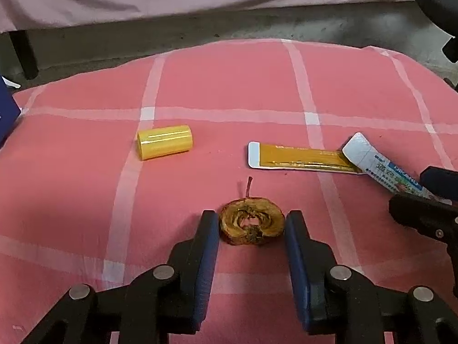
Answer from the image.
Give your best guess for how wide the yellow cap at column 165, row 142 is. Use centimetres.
1.6 centimetres
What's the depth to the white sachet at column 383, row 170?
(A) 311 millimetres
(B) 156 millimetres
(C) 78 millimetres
B
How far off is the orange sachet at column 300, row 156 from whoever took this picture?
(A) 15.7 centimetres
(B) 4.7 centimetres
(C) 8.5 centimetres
A
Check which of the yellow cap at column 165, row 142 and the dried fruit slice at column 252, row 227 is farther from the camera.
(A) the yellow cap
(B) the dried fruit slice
A
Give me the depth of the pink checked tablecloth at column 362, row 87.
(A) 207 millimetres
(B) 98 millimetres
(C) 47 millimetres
A
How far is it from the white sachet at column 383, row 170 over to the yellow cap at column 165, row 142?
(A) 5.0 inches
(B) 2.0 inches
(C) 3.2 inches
A
